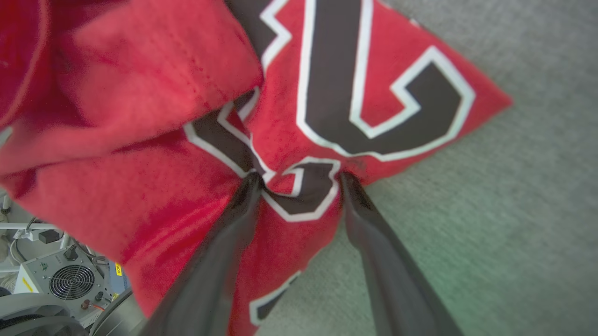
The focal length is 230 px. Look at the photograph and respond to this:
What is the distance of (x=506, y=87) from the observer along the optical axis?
5.6 cm

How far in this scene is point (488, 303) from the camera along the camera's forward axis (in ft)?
0.222

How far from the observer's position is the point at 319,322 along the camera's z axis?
94mm

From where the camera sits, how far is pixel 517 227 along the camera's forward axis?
0.061 m

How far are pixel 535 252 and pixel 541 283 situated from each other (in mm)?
10

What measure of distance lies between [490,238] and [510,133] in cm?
3.0

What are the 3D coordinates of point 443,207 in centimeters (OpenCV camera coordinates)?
(4.3, 1.3, 6.7)

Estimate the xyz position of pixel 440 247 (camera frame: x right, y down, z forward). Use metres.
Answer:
(0.044, 0.025, 0.069)

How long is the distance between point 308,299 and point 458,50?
0.328ft

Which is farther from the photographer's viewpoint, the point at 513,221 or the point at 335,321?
the point at 335,321

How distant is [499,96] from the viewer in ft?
0.188

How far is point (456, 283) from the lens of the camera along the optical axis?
2.74 inches

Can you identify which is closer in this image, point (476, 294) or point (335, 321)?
point (476, 294)

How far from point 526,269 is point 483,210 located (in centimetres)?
2.2

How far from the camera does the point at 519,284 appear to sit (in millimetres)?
64

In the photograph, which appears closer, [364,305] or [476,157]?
[476,157]

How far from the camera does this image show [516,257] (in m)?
0.063

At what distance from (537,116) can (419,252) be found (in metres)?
0.049

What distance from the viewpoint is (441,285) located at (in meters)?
0.071

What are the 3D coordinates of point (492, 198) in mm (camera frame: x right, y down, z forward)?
(54, 9, 62)
